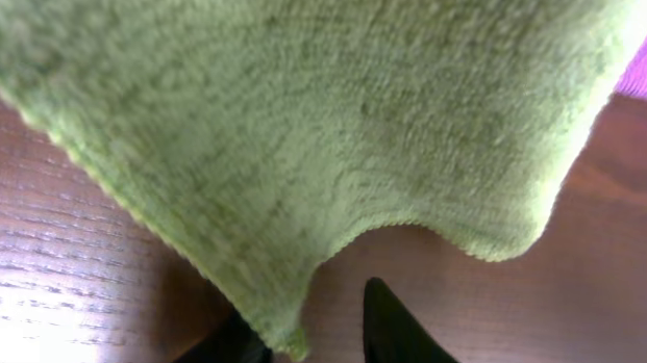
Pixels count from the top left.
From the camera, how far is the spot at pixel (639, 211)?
16.3 centimetres.

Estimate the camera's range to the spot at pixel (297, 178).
8.7 centimetres.

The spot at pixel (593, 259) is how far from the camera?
14.9 centimetres.

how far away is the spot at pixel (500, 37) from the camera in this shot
6.9 centimetres.

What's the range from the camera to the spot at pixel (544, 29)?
6.7 centimetres.

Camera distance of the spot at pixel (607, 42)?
6.7 centimetres.

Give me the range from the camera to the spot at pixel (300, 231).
8.9 centimetres.

